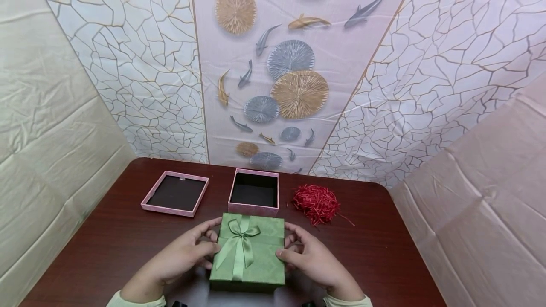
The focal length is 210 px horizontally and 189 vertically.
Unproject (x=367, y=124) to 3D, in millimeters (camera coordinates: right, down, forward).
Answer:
(290, -92, 605)

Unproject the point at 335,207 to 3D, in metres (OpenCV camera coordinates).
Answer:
(0.222, 0.198, 0.678)

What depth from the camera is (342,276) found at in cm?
38.7

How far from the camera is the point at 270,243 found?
463 millimetres

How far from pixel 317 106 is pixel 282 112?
0.098m

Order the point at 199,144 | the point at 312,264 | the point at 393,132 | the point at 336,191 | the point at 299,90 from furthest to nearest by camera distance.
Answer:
the point at 336,191, the point at 199,144, the point at 393,132, the point at 299,90, the point at 312,264

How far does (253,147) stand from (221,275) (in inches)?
16.52

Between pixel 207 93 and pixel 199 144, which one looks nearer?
pixel 207 93

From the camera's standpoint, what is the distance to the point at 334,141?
2.214 feet

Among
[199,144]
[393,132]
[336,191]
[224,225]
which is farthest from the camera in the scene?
[336,191]

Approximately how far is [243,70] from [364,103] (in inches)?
13.12

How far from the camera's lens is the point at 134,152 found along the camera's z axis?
76.2 centimetres

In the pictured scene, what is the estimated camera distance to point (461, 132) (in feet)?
1.806

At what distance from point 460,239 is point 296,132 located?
51.1 cm

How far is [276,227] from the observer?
487 millimetres

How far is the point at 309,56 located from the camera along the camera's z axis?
1.530 ft

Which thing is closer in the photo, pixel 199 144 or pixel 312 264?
pixel 312 264

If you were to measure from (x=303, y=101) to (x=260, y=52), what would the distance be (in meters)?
0.178

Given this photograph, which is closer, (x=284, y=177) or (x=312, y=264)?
(x=312, y=264)

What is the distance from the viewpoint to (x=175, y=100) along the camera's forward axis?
22.42 inches

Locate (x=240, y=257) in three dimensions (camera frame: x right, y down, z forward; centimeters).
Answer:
(-5.8, 24.0, 42.9)

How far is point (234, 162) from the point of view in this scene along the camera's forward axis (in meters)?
0.778

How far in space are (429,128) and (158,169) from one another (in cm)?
88.7
